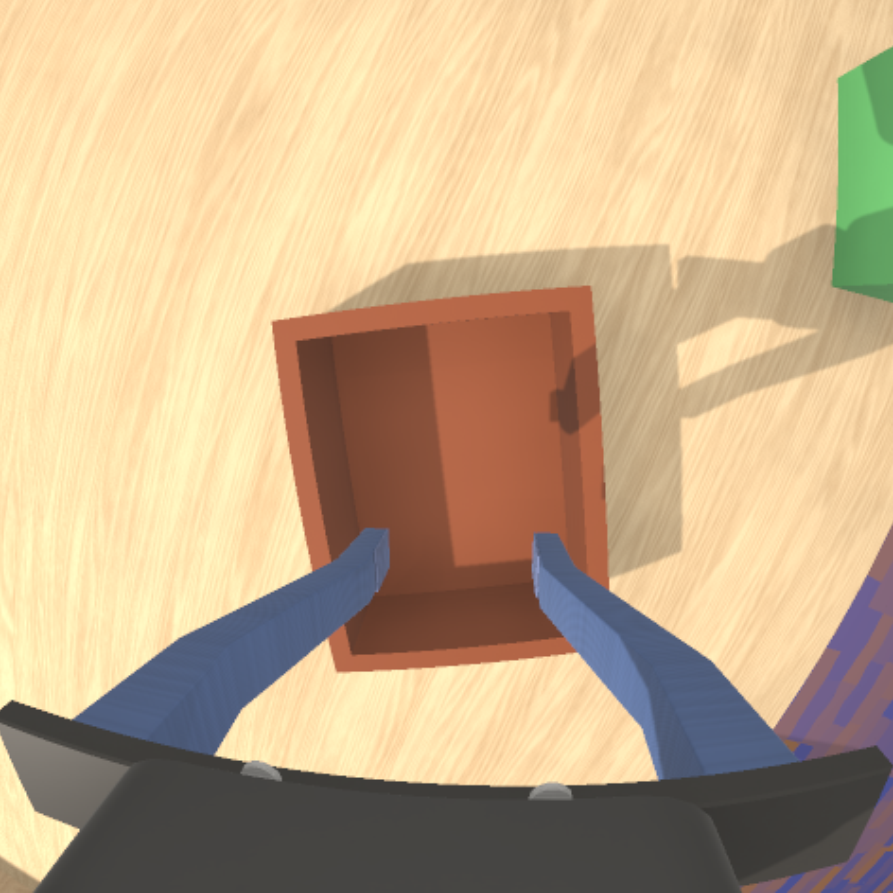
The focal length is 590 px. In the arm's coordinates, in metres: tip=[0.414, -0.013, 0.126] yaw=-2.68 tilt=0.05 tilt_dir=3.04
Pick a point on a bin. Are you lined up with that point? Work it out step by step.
Bin: at (449, 464)
Spot straight below the gripper: (464, 477)
Gap right in the image ≈ -0.006 m
Gap up in the image ≈ 0.005 m
Image right, in the arm's axes = (cos(yaw), sin(yaw)) = (cos(-2.68), sin(-2.68)) = (-0.895, -0.445)
Image up, in the arm's axes = (-sin(yaw), cos(yaw)) = (0.445, -0.895)
Move = gap right × image right + gap up × image up = -0.006 × (-0.895, -0.445) + 0.005 × (0.445, -0.895) = (0.008, -0.002) m
Target = tip + move = (0.414, -0.013) + (0.008, -0.002) = (0.422, -0.015) m
Length of the move = √(0.008² + (-0.002)²) = 0.008 m
Lined up (within 0.02 m)? 0.008 < 0.02, so yes
